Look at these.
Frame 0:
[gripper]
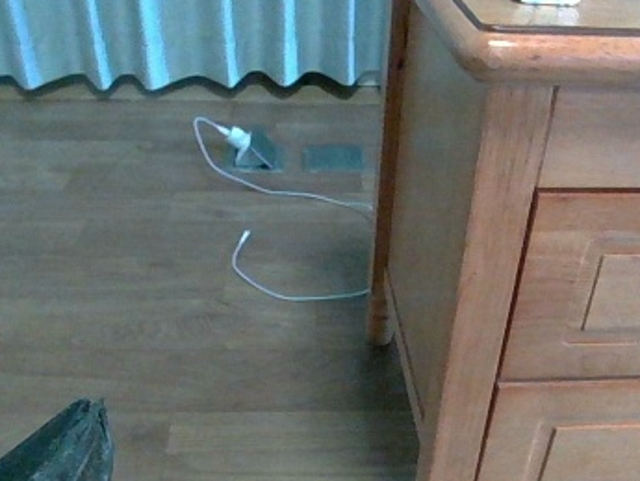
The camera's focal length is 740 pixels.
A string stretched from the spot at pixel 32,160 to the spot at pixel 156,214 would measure 0.35m.
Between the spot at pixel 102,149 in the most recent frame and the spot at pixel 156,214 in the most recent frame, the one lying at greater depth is the spot at pixel 102,149 in the most recent frame.
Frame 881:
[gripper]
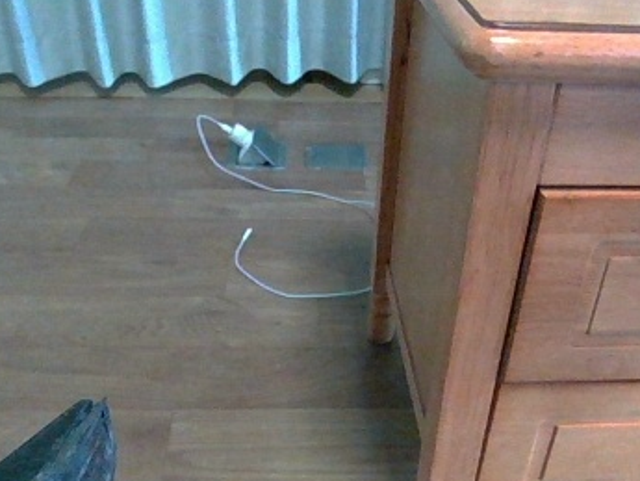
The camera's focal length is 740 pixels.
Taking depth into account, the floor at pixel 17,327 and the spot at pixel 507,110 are 0.80m apart.
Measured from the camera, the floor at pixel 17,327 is 0.99m away.
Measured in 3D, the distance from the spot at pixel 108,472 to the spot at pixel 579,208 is 0.39m.
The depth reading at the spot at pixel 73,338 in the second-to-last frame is 0.97m.
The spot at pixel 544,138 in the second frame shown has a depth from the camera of 0.41m.
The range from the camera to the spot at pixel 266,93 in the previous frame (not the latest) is 1.79m.
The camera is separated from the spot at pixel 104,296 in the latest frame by 1.05m.
